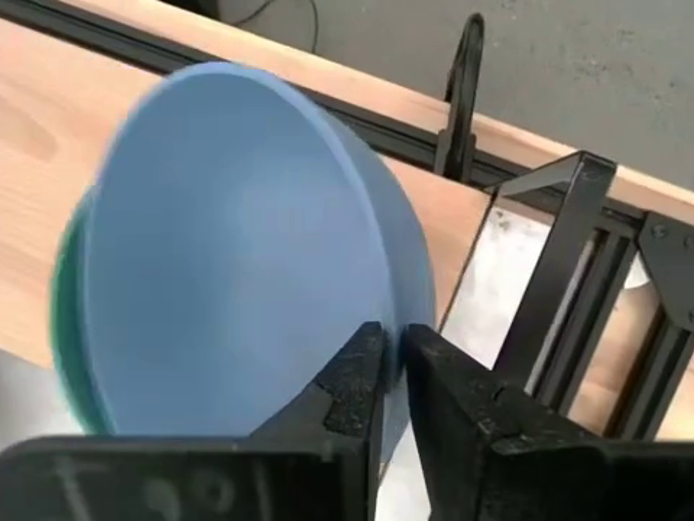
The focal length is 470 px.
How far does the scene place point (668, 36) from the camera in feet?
3.48

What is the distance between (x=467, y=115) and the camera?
0.917 feet

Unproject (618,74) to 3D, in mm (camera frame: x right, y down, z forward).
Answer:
(632, -433, 1074)

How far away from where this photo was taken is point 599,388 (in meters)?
0.31

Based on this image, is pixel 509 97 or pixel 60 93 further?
pixel 509 97

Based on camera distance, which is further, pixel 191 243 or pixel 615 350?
pixel 615 350

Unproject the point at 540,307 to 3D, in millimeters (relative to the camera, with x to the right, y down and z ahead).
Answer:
(56, 14, 135)

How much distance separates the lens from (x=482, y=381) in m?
0.07

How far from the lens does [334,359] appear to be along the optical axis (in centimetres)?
8.3

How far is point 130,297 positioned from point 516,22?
118.5cm

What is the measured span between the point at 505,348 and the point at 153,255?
0.442 feet

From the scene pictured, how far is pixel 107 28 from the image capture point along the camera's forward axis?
1.071 feet

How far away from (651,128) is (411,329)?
1230 millimetres

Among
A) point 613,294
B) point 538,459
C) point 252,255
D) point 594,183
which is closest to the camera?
point 538,459

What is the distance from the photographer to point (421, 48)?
114.9 cm

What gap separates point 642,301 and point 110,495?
34.1 cm

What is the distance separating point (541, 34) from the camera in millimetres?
1090

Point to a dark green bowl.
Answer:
(68,340)
